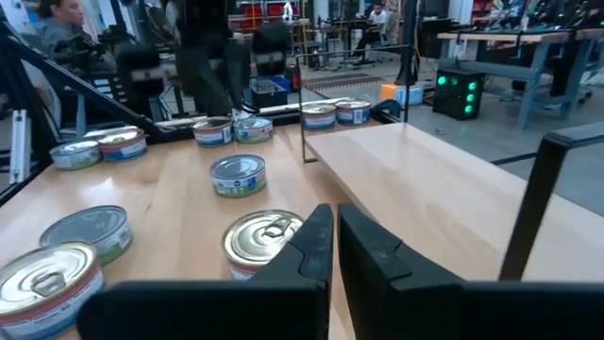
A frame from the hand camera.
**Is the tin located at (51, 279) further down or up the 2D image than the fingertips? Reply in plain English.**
In the 2D image, the tin located at (51, 279) appears further down.

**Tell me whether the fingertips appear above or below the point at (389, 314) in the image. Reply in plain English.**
In the image, the fingertips are above the point at (389, 314).

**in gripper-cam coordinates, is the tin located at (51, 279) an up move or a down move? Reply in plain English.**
To aim directly at the tin located at (51, 279), the end effector must shift, in its own camera frame, down.

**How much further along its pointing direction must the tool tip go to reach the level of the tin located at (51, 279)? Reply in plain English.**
Along where the gripper points, the separation between its tips and the tin located at (51, 279) is 11.9 centimeters.

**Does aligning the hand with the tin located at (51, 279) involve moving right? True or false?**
false

